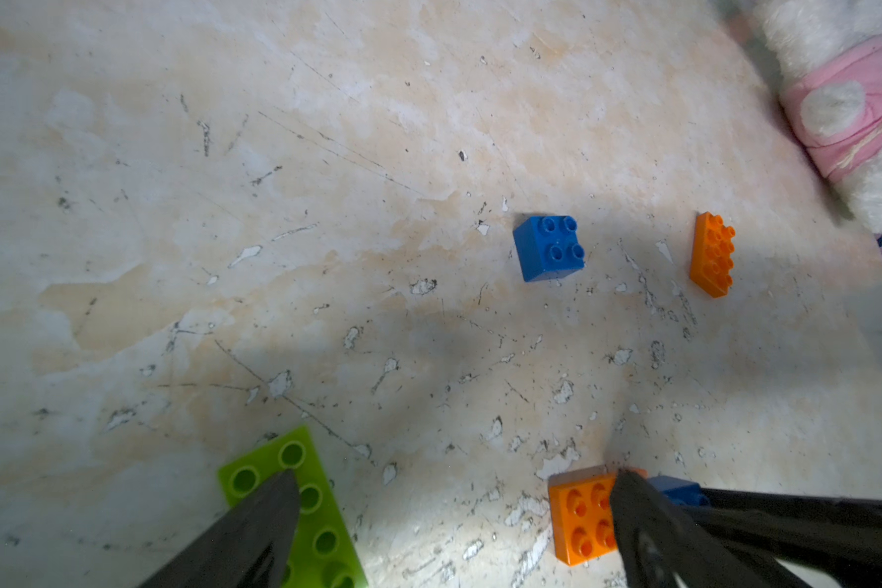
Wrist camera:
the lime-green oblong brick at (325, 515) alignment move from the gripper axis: Left by 51 millimeters; down by 37 millimeters.
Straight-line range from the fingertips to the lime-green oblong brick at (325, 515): 64 millimeters.
